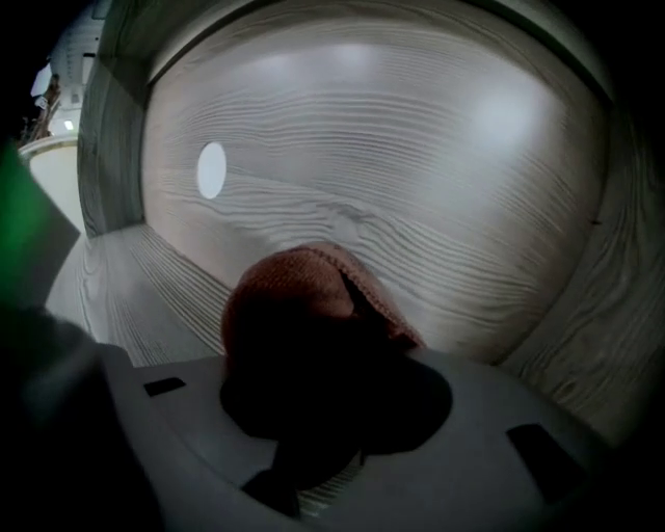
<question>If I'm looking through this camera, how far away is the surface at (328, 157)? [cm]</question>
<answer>about 7.6 cm</answer>
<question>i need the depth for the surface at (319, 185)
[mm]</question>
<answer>about 84 mm</answer>
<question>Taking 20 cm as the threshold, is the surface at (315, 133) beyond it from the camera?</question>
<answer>no</answer>
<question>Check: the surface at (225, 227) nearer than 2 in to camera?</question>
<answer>no</answer>
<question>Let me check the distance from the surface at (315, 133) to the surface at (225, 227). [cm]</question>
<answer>about 10.5 cm</answer>
